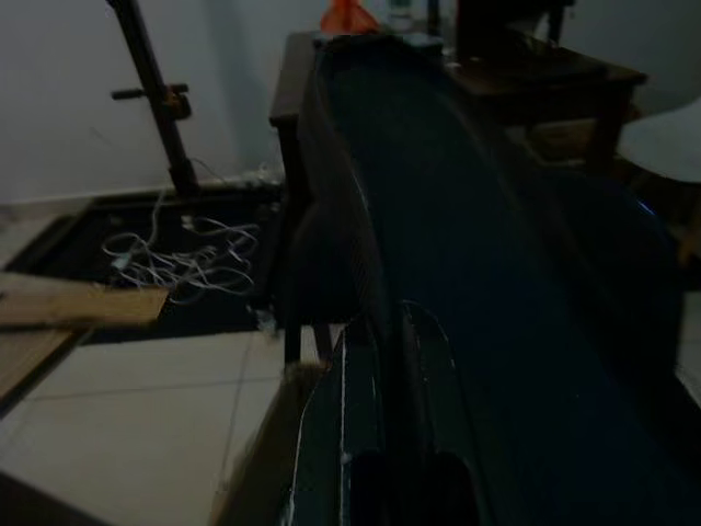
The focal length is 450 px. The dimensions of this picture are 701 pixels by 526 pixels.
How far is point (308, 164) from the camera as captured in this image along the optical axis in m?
0.13

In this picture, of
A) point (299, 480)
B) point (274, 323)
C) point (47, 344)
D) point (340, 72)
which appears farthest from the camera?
point (274, 323)

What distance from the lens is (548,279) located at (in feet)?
0.56

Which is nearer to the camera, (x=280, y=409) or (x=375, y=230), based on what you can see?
(x=375, y=230)

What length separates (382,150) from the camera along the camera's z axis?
15.9cm

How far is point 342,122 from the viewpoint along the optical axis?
0.15 m

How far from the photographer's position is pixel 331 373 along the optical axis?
0.274ft

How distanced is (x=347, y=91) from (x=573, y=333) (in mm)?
121

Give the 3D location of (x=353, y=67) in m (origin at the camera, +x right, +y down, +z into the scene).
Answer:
(0.001, -0.070, 0.164)

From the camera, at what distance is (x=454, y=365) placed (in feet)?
0.26

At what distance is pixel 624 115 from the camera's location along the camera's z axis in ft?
2.72

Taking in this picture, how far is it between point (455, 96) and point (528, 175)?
46mm

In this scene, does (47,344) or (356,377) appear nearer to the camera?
(356,377)

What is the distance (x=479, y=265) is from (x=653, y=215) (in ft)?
1.19

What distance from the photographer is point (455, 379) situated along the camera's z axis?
0.07 m

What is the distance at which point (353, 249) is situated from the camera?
0.335 ft

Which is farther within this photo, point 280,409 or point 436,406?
point 280,409

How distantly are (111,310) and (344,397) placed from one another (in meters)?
0.31

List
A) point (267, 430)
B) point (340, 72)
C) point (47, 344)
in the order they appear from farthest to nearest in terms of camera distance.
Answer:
point (267, 430), point (47, 344), point (340, 72)

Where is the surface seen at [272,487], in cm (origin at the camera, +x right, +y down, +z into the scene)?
(-7.4, 22.0, 42.8)

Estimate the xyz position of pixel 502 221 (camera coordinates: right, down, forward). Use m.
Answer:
(0.060, -0.014, 0.175)

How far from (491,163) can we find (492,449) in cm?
14.6

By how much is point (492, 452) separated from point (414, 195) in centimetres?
10.7
